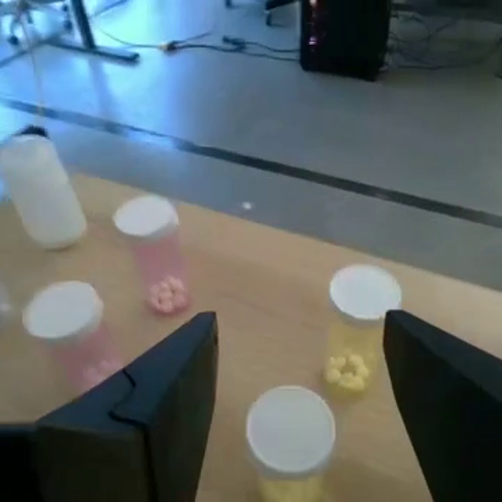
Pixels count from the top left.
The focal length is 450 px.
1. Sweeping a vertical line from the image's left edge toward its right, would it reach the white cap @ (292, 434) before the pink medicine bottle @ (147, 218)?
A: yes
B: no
B
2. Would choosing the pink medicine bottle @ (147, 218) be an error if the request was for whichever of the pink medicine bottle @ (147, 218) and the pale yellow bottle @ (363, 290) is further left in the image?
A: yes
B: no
B
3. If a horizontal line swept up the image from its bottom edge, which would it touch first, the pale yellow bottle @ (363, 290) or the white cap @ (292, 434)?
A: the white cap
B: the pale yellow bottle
A
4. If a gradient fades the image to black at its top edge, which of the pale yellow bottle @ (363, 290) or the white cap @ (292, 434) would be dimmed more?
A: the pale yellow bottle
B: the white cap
A
